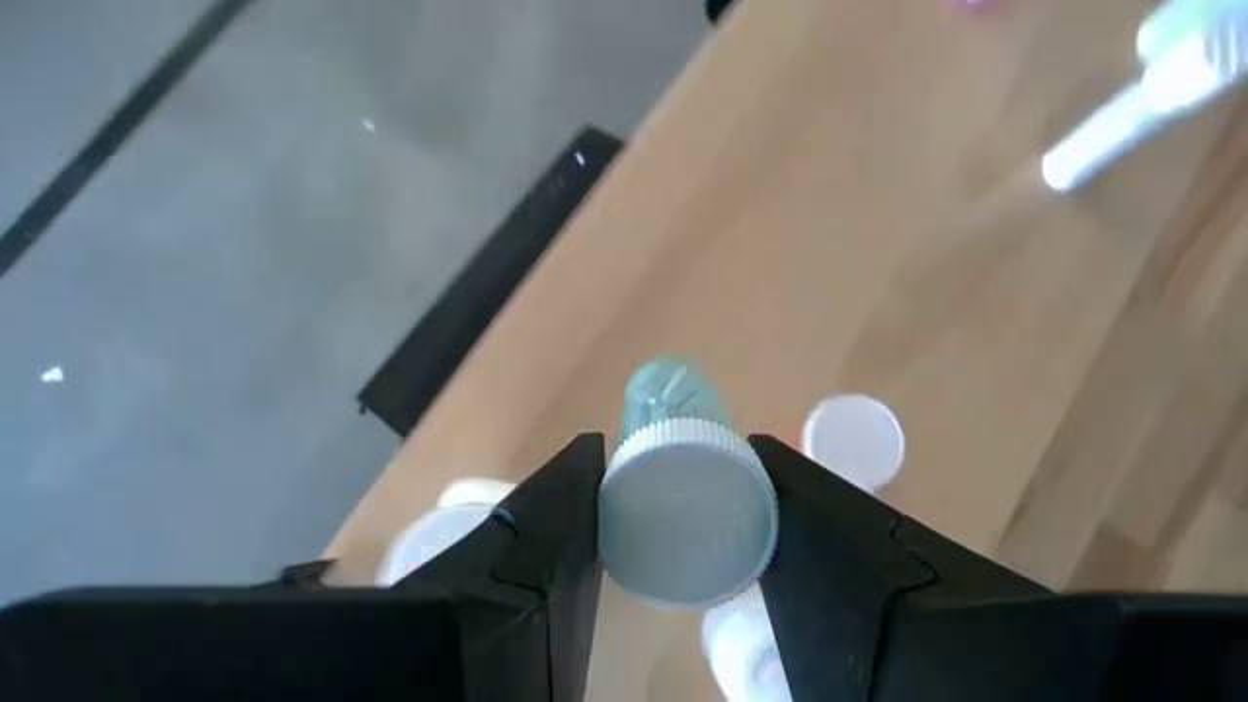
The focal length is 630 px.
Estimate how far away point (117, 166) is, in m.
1.391
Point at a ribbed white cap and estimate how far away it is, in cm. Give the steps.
Position in the image: (675, 484)
Edge pixels: (688, 418), (688, 607)
Size in pixels = 607 - 418 = 189 px
Physical size: about 2.7 cm
Distance = focal length * physical size / size in pixels = 630 * 2.7 / 189 = 9.0 cm
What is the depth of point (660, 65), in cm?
138.1
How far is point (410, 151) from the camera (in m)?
1.367
